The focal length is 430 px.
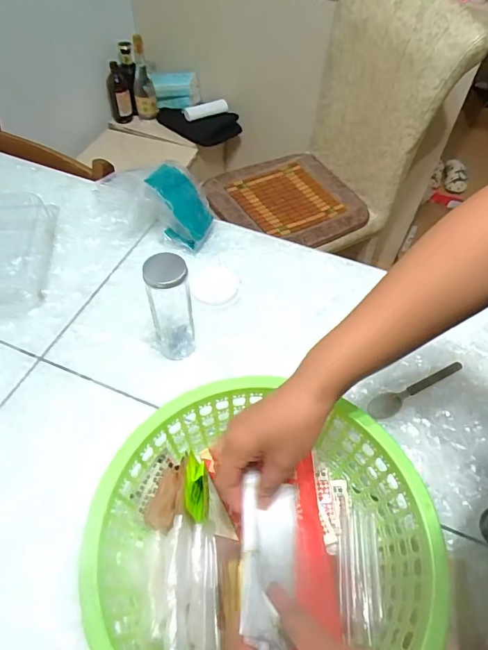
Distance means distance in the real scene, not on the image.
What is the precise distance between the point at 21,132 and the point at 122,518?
6.007 ft

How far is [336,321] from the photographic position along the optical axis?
0.681 meters

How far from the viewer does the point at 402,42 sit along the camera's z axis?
103.2 cm

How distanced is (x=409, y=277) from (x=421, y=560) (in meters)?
0.265

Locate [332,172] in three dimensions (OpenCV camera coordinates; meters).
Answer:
(0.285, -0.490, 1.384)

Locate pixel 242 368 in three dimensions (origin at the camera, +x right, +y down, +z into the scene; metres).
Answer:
(-0.003, 0.064, 0.631)

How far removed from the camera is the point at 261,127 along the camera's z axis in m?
1.647

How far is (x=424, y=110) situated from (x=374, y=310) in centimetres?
92.2

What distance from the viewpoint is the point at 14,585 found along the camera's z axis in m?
0.465

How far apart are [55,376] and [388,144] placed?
1020 millimetres

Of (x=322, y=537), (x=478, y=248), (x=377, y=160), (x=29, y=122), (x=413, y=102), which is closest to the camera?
(x=478, y=248)

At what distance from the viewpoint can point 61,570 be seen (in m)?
0.477

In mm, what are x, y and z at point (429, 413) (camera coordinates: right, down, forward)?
(254, 122, 591)

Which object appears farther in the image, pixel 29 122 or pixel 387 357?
pixel 29 122

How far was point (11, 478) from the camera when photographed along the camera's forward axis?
52.8 cm

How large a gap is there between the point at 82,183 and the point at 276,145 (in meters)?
1.108

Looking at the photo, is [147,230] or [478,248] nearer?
[478,248]

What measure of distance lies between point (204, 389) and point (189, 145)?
1189 mm

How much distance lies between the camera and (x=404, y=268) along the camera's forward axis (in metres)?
0.360

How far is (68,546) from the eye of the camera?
1.613 ft

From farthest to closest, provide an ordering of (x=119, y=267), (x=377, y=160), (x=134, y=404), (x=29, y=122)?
(x=29, y=122) → (x=377, y=160) → (x=119, y=267) → (x=134, y=404)

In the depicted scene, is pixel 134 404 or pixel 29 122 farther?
pixel 29 122

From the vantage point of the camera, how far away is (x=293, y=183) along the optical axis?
53.56 inches
